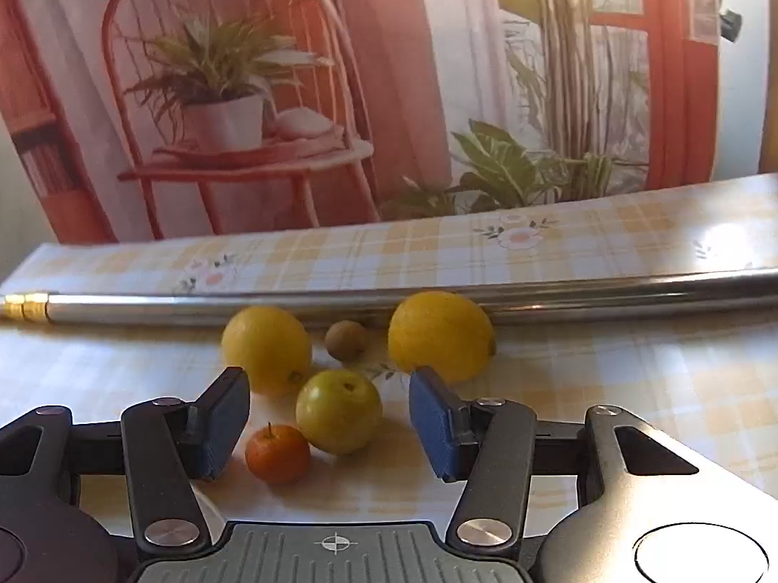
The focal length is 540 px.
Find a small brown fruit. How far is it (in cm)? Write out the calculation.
Position in the image: (346, 341)
Opposite edges: (331, 325), (363, 356)
Size in pixels = √((363 - 331)² + (356 - 325)²) = 45 px
Physical size ≈ 2.9 cm
Distance = focal length × physical size / size in pixels = 540 × 2.9 / 45 = 34.8 cm
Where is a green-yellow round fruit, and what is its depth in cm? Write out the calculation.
Position in the image: (339, 410)
Opposite edges: (299, 391), (377, 430)
Size in pixels = √((377 - 299)² + (430 - 391)²) = 87 px
Physical size ≈ 4.7 cm
Distance = focal length × physical size / size in pixels = 540 × 4.7 / 87 = 29.2 cm
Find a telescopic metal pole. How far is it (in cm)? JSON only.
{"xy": [543, 302], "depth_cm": 32.2}
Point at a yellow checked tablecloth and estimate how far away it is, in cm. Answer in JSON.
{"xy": [709, 396], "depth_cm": 24.4}
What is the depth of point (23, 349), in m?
0.451
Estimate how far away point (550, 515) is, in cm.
22.3
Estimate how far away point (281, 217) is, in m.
0.871
